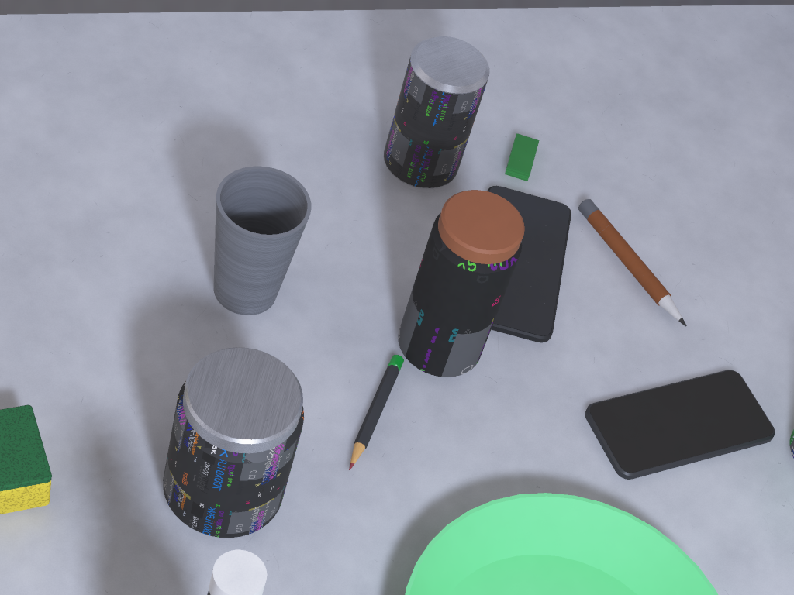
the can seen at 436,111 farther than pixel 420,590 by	0.22 metres
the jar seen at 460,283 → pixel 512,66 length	0.40 metres
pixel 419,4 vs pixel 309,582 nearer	pixel 309,582
